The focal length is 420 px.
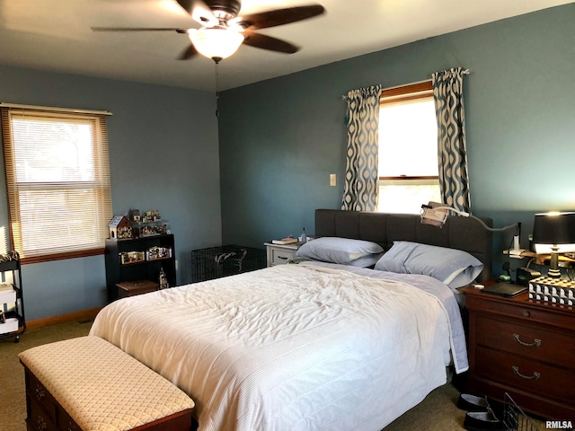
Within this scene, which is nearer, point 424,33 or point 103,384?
point 103,384

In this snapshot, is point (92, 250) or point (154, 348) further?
point (92, 250)

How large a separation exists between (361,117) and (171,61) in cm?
185

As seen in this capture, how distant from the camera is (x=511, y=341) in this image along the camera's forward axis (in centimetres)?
257

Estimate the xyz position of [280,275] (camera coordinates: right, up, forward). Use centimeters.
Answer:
(-5, -46, 326)

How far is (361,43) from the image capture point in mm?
3541

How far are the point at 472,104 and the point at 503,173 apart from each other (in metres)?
0.58

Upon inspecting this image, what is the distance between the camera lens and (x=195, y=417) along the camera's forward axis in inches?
72.9

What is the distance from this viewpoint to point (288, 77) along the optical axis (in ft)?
15.1

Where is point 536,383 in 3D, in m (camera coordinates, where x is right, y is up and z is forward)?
(1.45, -0.98, 2.47)

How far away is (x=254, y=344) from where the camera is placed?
1.93m

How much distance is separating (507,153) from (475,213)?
0.49 meters

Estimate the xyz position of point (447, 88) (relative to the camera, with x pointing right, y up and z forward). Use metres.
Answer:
(1.25, 0.99, 3.30)

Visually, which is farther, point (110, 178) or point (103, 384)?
point (110, 178)

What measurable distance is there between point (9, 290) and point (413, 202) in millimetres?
3667

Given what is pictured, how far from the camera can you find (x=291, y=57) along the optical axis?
395 cm

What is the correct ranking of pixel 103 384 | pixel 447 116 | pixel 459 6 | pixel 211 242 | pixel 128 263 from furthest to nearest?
pixel 211 242 → pixel 128 263 → pixel 447 116 → pixel 459 6 → pixel 103 384

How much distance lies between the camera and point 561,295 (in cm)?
238

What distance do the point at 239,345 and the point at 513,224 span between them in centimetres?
217

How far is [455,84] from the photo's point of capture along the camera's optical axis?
326 cm

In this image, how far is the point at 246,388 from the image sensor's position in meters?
1.68

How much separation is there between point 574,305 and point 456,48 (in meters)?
2.04

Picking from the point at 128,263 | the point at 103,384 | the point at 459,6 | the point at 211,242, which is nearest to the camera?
the point at 103,384
